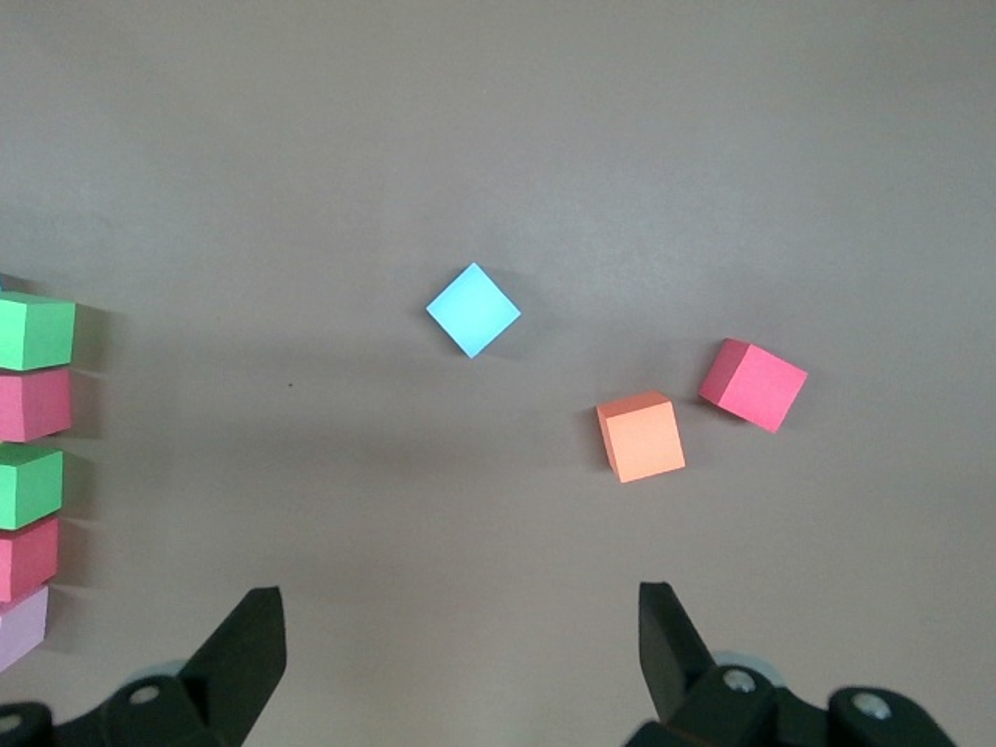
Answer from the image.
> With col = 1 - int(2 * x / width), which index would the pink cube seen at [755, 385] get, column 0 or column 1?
column 0
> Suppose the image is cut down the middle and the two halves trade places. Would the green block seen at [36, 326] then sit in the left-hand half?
no
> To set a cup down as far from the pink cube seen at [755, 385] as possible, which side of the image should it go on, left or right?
left
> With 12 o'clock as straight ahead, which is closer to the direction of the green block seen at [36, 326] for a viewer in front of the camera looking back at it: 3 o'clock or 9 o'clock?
3 o'clock
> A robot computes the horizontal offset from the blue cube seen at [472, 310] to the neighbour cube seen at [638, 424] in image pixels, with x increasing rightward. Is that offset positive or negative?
positive
